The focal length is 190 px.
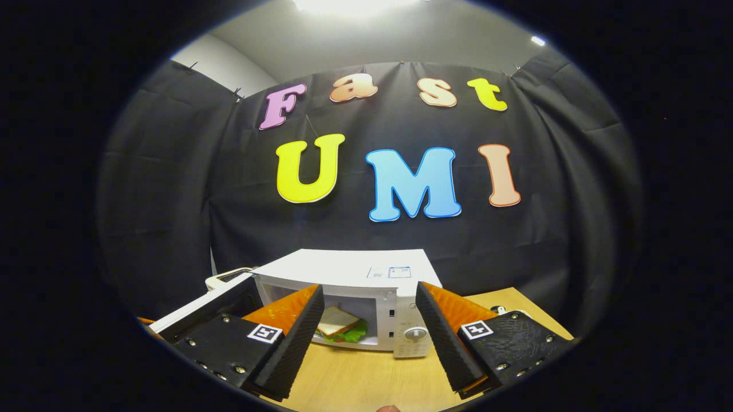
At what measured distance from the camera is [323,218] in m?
0.69

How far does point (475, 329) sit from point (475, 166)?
0.72 metres

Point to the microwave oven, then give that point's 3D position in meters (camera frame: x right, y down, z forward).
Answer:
(349, 272), at (-0.040, 0.149, 0.363)

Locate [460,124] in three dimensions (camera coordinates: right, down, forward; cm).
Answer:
(39.1, -41.5, 63.7)

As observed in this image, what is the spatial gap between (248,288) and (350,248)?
426mm

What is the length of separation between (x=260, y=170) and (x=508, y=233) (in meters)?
1.12

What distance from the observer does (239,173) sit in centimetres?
74.4

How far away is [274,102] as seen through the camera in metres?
0.77

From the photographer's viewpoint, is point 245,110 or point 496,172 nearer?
point 496,172

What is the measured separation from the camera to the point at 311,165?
0.70 meters

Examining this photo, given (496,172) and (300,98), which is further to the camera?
(300,98)

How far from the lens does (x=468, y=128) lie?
0.63 meters

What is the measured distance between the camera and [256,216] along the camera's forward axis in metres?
0.72

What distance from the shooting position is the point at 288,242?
0.70 meters

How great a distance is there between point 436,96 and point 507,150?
42.6 centimetres

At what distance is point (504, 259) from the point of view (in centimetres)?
57.3

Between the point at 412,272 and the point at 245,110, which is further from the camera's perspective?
the point at 245,110

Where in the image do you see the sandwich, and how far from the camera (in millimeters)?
(339,327), 337 millimeters

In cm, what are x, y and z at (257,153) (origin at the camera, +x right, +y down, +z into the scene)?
(-53.9, -31.2, 74.1)
